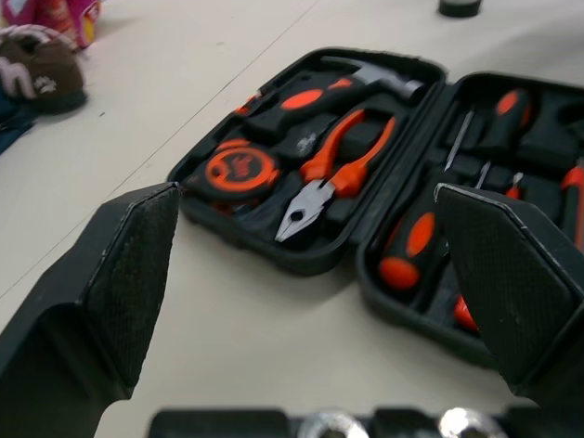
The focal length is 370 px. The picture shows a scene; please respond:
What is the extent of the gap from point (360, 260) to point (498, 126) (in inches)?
6.39

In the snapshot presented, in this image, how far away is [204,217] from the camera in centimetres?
25.9

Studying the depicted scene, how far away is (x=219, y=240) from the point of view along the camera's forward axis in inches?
10.67

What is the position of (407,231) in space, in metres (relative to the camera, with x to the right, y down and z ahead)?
(0.069, 0.008, 0.219)

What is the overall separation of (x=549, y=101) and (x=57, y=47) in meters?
0.495

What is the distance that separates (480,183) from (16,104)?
483mm

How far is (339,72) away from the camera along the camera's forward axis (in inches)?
14.68

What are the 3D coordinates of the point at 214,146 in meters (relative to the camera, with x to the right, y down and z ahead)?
(-0.063, -0.059, 0.293)

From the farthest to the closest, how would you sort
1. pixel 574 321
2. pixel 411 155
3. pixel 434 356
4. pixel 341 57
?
pixel 341 57, pixel 411 155, pixel 434 356, pixel 574 321

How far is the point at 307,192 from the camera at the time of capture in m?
0.250

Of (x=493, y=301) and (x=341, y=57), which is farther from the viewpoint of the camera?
(x=341, y=57)

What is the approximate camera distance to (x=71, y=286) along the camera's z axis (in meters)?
0.057

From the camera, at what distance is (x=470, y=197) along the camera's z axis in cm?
8.4

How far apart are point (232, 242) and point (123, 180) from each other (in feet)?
0.464

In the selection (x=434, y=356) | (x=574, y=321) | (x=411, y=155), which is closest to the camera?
(x=574, y=321)

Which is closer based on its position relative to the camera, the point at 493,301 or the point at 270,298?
the point at 493,301

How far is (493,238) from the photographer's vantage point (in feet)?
0.244

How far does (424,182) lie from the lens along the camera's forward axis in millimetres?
248

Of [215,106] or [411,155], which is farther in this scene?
[215,106]

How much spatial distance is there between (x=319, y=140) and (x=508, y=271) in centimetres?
23.2

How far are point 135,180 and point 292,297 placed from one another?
195 mm

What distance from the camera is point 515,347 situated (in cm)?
6.8

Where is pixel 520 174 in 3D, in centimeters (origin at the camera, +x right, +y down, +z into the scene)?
(15.6, -3.0, 24.7)
